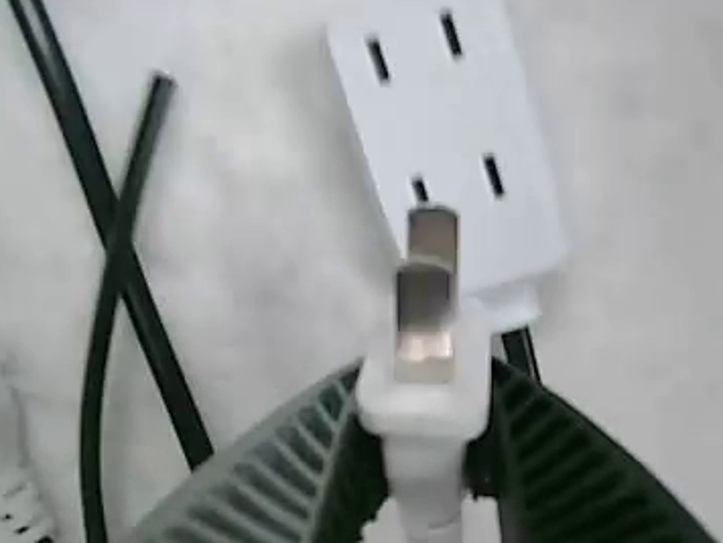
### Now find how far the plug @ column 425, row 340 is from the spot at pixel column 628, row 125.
about 2.6 in

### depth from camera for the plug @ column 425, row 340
about 4.3 in

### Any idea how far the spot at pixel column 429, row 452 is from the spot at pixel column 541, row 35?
about 3.0 in

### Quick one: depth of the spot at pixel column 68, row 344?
about 7.4 in

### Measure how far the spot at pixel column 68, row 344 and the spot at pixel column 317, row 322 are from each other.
about 2.0 in

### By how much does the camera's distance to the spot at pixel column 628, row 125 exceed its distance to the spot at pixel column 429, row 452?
about 1.5 in

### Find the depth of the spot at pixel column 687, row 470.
about 6.4 in

